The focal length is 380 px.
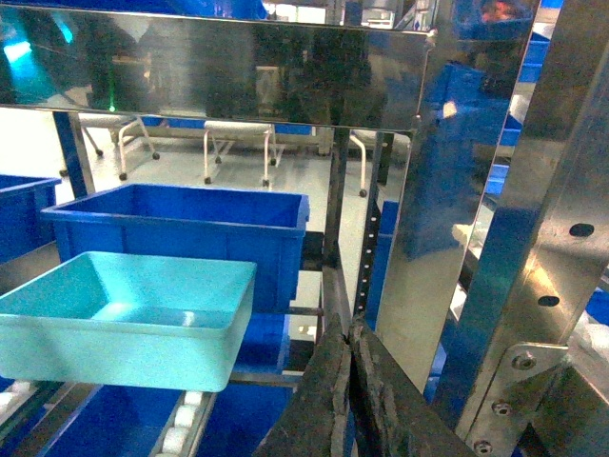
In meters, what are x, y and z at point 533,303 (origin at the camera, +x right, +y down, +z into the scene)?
(0.137, 0.042, 0.236)

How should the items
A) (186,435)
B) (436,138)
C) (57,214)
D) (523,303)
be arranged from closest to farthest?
(436,138) < (523,303) < (186,435) < (57,214)

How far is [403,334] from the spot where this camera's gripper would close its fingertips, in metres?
0.127

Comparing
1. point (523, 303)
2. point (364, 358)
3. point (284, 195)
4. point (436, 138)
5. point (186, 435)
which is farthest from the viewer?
point (284, 195)

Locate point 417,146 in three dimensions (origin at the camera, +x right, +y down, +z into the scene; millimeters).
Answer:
(45, -39, 166)

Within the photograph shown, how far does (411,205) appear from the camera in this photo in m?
0.174

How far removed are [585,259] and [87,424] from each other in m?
0.905

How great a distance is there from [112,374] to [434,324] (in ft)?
1.488

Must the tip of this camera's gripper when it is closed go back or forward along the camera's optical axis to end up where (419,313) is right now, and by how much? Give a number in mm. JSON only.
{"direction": "forward", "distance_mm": 108}

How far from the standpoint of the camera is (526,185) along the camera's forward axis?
21.1 cm

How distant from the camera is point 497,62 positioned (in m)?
0.174

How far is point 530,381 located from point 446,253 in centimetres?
15.1

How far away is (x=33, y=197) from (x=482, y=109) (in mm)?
1071

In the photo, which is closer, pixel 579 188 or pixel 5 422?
pixel 579 188

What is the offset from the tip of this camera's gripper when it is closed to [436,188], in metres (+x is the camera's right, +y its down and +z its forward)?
(0.046, -0.044, 0.069)

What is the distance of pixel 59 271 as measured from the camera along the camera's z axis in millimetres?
616

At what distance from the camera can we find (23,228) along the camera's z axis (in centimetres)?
90.2

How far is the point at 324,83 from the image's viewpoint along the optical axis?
6.45 inches

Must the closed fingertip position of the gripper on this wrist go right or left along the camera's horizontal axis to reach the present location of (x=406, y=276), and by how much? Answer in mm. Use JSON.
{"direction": "right", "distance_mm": 40}

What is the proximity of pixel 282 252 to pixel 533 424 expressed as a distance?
18.71 inches

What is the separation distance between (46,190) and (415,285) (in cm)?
107.0

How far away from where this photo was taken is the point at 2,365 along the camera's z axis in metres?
0.496

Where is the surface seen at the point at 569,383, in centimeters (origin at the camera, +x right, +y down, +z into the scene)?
(17.3, 9.9, 25.6)

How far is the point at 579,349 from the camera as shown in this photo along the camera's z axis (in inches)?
10.50

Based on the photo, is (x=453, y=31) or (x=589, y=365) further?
(x=589, y=365)

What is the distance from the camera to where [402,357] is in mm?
222
